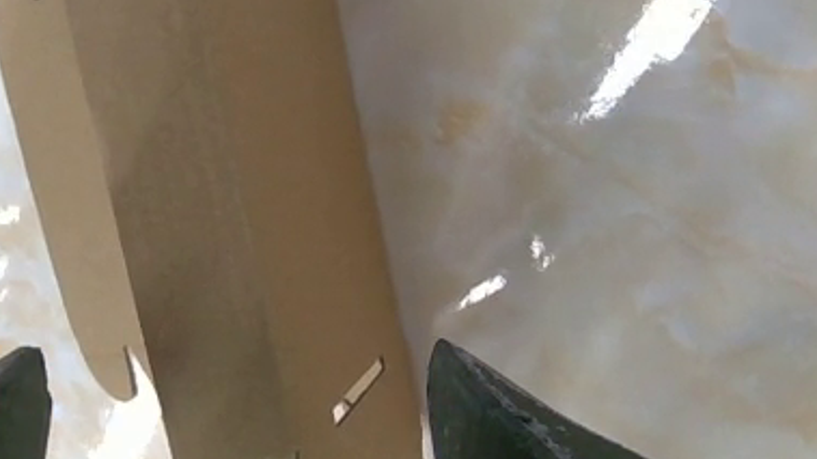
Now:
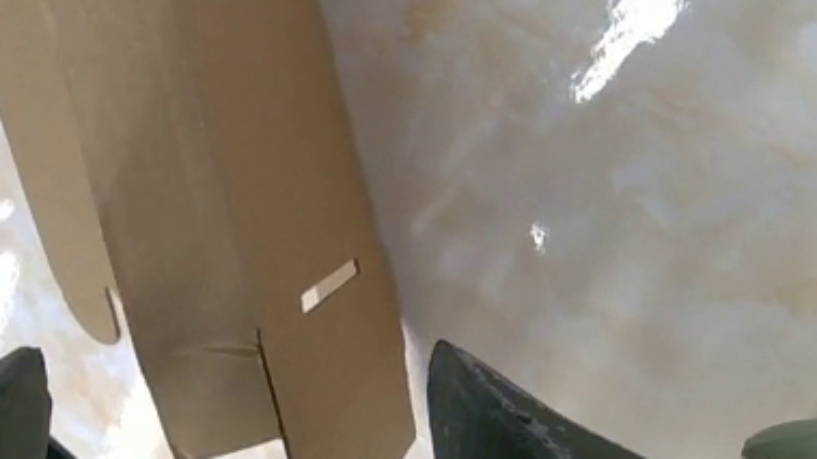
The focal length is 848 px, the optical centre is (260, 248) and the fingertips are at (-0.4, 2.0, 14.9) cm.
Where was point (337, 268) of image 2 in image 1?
[365, 370]
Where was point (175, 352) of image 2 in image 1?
out of view
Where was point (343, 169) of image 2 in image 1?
[372, 265]
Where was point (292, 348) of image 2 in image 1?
out of view
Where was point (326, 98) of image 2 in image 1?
[359, 195]
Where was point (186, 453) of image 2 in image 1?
out of view
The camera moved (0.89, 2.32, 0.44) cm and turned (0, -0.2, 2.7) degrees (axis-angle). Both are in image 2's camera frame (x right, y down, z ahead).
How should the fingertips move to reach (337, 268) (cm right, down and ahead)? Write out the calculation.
In image 1: (365, 370)
Lens distortion: small
Without the rotation = (365, 370) rotated by (0, 0.2, -2.7) degrees = (374, 365)
Shift in y = 365 - 268 = 97 px
Pixels from centre = 365 - 248 = 117 px
Depth = (focal length * move down - pixels from centre * move ahead) / shift = (848 * 2.32 - 117 * 0.44) / 97 = (1967.36 - 51.48) / 97 = 1915.88 / 97 = 19.8 cm
Right of the camera = (x - centre x) * depth / focal length = (337 - 260) * 19.8 / 848 = 1.8 cm
Down from the camera = (y - centre y) * depth / focal length = (268 - 248) * 19.8 / 848 = 0.5 cm
From the fingertips = (right, down, depth) - fingertips = (1.8, 0.5, 19.8) - (-0.4, 2.0, 14.9) = (2.2, -1.5, 4.9) cm
Between the fingers? no
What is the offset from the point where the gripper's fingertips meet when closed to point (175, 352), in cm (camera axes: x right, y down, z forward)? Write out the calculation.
In image 1: out of view, so can't triangulate
Estimated depth ~ 16.8 cm
Right of the camera = (x - centre x) * depth / focal length = (175 - 260) * 16.8 / 848 = -1.7 cm
Down from the camera = (y - centre y) * depth / focal length = (352 - 248) * 16.8 / 848 = 2.1 cm
From the fingertips = (right, down, depth) - fingertips = (-1.7, 2.1, 16.8) - (-0.4, 2.0, 14.9) = (-1.3, 0.1, 1.9) cm
Between the fingers? maybe
